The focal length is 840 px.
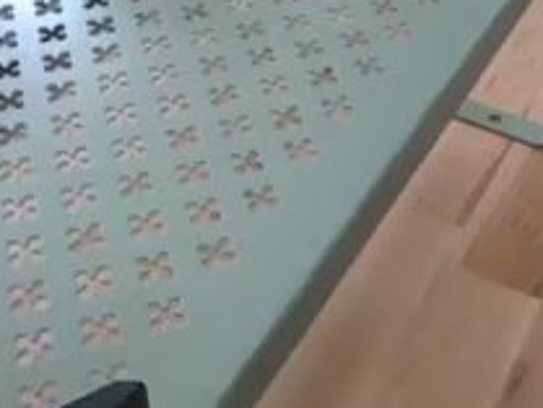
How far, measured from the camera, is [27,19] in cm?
21.3

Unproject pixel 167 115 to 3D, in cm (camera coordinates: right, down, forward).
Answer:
(-2.1, -1.8, 18.7)

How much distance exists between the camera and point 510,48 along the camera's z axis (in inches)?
17.77

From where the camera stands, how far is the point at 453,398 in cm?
30.4

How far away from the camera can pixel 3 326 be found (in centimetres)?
14.9

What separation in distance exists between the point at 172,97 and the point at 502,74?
0.29 m

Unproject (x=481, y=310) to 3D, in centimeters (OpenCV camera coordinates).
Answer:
(8.5, 4.3, 33.2)

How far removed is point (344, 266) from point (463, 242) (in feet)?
0.67

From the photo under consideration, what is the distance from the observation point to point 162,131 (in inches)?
7.22

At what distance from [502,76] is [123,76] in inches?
11.24

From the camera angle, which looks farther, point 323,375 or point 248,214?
point 323,375

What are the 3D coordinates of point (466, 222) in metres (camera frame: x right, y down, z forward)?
(0.086, 0.008, 0.366)

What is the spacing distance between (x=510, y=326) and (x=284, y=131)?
18.3 cm

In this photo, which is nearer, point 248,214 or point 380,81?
point 248,214

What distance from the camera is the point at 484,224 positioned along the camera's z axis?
0.36 metres

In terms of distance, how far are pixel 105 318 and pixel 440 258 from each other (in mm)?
226

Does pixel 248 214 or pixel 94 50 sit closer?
pixel 248 214

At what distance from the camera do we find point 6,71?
20.0cm

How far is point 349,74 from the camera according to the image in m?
0.19

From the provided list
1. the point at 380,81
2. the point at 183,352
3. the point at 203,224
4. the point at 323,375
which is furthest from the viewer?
the point at 323,375

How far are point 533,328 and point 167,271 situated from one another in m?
0.21

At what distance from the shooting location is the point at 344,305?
337 millimetres

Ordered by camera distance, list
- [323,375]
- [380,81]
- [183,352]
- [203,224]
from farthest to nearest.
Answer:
[323,375]
[380,81]
[203,224]
[183,352]
